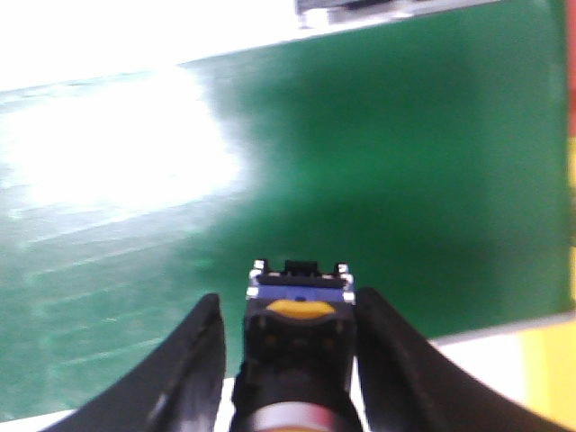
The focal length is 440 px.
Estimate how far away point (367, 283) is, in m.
0.204
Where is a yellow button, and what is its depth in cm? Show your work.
Location: (289, 308)
Edges: (266, 308), (335, 311)
Size in pixels = sqrt((335 - 266)^2 + (311 - 308)^2) = 69 px
Real size ≈ 1.6 cm
Distance from the camera = focal length * real size / size in pixels = 440 * 1.6 / 69 = 10.2 cm
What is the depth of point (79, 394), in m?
0.204
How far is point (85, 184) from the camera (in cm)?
18.7
